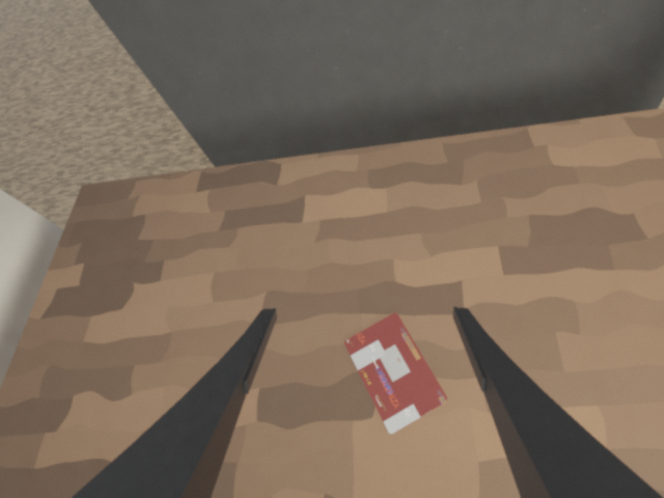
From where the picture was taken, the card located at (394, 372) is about 34 centimetres away.
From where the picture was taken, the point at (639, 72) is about 65 centimetres away.
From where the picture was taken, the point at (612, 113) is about 73 centimetres away.
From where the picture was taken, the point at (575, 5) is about 56 centimetres away.
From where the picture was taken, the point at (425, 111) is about 75 centimetres away.
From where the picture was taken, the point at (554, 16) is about 58 centimetres away.
